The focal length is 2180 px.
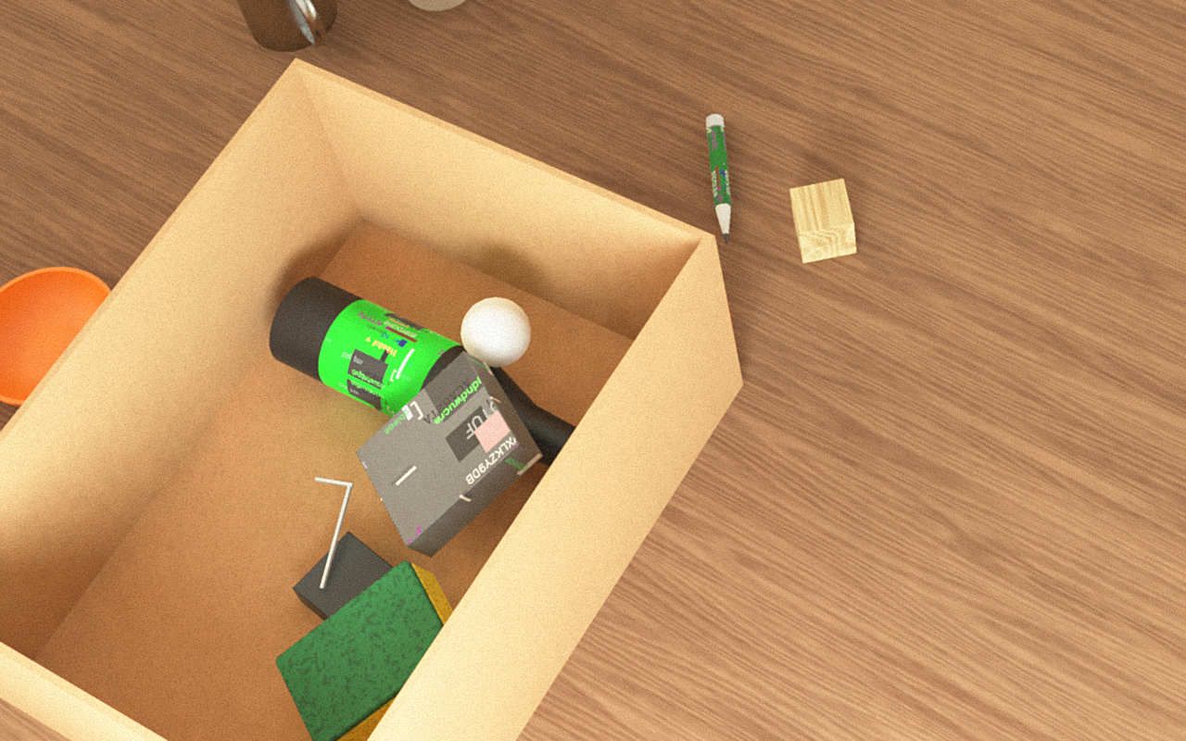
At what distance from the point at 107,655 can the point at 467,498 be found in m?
0.257

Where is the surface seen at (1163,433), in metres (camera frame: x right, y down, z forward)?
(0.344, 0.038, 1.317)

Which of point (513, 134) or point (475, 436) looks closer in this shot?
point (475, 436)

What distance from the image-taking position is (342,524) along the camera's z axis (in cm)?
136.8

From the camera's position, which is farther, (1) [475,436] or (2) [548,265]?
(2) [548,265]

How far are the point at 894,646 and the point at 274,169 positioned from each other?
0.481 metres

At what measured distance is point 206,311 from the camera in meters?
1.364

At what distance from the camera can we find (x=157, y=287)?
130.8 centimetres

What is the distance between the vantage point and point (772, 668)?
127.9cm

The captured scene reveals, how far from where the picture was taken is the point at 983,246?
4.600 ft

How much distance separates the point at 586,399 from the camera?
1387mm

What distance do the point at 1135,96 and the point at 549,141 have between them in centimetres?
39.2

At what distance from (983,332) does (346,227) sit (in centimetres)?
42.9

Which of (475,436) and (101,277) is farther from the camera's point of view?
(101,277)

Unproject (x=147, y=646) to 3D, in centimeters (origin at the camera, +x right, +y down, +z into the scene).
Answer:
(-27.4, 17.0, 134.7)

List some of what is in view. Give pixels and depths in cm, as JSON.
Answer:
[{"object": "box", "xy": [447, 455], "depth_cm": 128.9}, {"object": "cube", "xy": [823, 220], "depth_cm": 138.9}]

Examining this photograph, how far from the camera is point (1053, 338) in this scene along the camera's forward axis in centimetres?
136.1

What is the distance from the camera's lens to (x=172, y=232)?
4.262 feet
